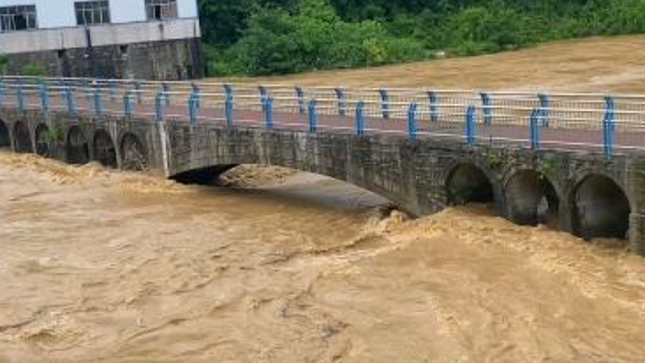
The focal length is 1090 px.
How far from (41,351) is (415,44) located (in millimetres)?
45290

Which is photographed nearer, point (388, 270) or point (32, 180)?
point (388, 270)

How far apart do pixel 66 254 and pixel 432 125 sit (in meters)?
7.74

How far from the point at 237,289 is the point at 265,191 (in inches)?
353

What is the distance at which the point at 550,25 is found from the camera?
62704mm

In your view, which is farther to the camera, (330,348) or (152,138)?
(152,138)

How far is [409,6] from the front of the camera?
2617 inches

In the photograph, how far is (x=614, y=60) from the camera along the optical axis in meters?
46.2

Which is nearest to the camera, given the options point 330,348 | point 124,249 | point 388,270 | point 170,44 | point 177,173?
point 330,348

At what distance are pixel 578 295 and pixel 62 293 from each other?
8.81 metres

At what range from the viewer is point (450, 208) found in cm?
2049

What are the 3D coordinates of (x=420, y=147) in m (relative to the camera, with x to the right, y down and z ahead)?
(1.88, -0.66, 20.97)

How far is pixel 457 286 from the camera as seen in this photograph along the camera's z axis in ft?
56.7

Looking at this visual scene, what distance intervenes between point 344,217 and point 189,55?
39.6m

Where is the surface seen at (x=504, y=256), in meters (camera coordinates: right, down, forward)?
(3.08, 1.27, 18.35)

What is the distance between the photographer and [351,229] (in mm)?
21957

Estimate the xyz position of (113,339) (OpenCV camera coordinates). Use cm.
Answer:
(-311, 235, 1632)

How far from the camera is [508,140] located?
19656 mm

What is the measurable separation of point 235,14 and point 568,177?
47.0 meters

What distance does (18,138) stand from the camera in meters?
35.1

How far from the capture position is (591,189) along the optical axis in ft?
60.2

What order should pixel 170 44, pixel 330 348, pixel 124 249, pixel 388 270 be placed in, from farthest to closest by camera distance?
pixel 170 44 > pixel 124 249 > pixel 388 270 > pixel 330 348

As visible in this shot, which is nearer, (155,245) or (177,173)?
(155,245)
